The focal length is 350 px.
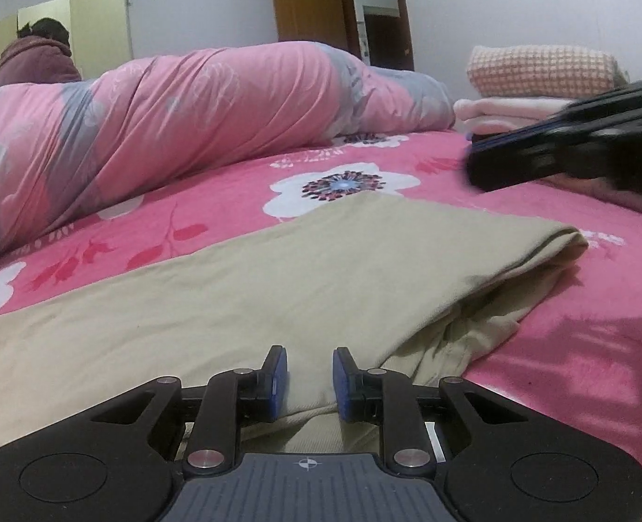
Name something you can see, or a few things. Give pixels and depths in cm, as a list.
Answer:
- pink flowered bedsheet [540,342]: 15.9 cm

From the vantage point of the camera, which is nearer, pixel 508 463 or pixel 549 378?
pixel 508 463

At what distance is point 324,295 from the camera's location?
205 mm

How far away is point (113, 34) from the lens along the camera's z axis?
56.31 inches

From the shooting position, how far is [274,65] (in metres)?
0.64

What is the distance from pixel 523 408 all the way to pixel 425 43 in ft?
6.98

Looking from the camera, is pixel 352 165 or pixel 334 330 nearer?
pixel 334 330

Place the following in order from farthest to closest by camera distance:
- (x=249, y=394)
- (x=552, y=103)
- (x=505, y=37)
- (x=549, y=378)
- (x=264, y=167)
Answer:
(x=505, y=37), (x=264, y=167), (x=552, y=103), (x=549, y=378), (x=249, y=394)

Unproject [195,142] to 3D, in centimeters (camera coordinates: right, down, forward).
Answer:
(-22.7, -22.0, 58.9)

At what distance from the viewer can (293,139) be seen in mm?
727

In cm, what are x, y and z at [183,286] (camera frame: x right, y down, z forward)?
(-9.2, 1.7, 22.4)

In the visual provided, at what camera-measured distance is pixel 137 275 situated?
0.779 feet

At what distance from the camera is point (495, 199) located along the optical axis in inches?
15.61

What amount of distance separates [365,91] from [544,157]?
2.736 feet

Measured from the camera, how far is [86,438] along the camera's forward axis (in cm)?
5.7

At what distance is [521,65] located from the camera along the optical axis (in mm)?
405

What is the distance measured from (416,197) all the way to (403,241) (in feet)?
0.64

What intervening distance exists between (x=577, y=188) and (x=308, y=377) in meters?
0.51
